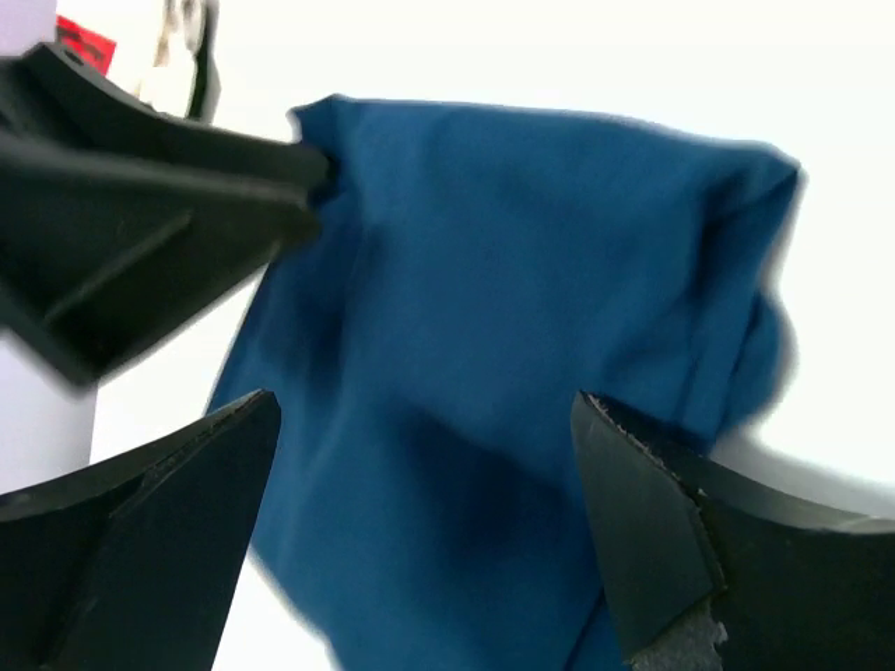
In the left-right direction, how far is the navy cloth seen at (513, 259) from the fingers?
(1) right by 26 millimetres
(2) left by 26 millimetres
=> (1) right by 26 millimetres
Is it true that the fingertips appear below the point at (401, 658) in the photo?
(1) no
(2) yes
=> (1) no
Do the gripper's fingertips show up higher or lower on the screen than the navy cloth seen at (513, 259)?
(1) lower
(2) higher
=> (1) lower
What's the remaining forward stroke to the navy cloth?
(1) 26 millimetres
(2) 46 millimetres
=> (2) 46 millimetres
